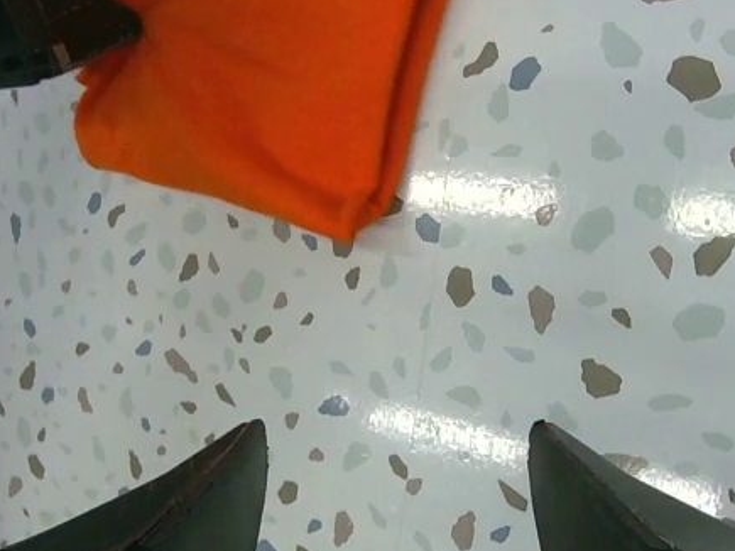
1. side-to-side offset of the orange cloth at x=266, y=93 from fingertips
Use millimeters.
left by 69 mm
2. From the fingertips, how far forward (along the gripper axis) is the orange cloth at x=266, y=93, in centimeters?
24.2 cm
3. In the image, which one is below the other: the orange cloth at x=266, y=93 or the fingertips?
the fingertips
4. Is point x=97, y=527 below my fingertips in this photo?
yes
